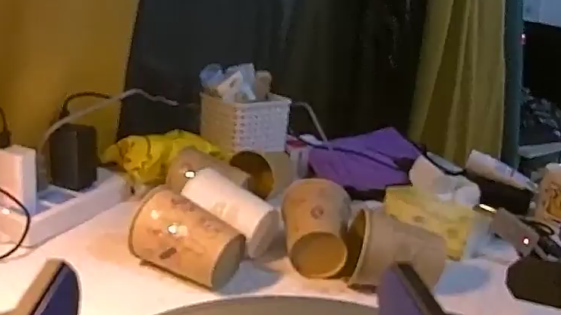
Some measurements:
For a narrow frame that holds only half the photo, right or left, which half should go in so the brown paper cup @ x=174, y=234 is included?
left
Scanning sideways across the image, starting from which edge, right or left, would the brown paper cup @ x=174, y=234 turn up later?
right
